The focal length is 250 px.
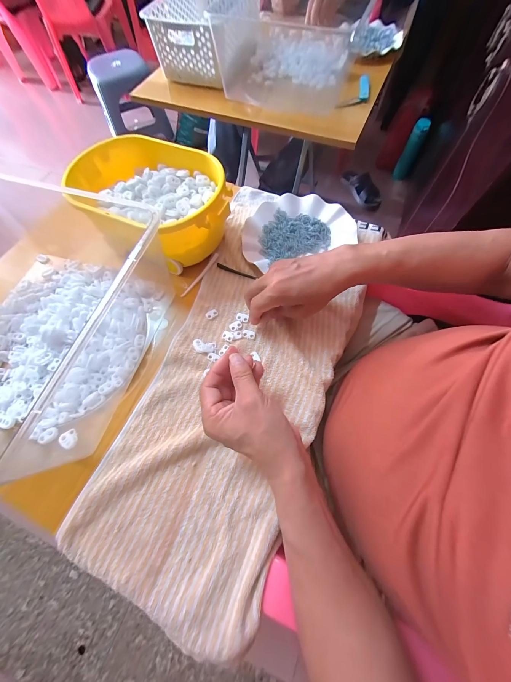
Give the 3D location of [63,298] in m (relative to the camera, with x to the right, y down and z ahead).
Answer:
(-0.291, -0.065, 0.377)

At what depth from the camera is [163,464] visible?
30.2 centimetres

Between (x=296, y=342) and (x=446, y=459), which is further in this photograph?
(x=296, y=342)

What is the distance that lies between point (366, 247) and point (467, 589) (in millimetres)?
310

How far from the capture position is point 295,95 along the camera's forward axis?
2.059 feet

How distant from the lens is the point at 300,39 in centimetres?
67.1

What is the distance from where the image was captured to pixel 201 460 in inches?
11.99

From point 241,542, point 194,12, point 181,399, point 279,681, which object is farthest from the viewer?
point 194,12

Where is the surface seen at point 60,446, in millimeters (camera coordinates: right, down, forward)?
(-236, 128, 301)

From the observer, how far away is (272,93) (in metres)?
0.61

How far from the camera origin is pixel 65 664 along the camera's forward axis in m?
0.61

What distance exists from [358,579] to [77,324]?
44.1 centimetres

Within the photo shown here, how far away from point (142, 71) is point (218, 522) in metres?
1.71

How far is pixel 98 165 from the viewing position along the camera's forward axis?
0.40 m

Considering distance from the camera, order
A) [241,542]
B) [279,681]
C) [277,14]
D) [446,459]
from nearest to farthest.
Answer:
[446,459], [241,542], [279,681], [277,14]

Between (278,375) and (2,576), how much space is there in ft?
3.27

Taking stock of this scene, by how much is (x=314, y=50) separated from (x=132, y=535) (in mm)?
1069

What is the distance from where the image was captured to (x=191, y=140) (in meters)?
1.36

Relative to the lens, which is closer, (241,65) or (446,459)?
(446,459)

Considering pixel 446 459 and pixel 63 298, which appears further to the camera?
pixel 63 298

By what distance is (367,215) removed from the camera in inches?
45.93

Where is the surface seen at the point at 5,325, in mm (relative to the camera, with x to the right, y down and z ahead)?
(-371, -23, 370)

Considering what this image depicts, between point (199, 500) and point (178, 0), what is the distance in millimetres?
1192
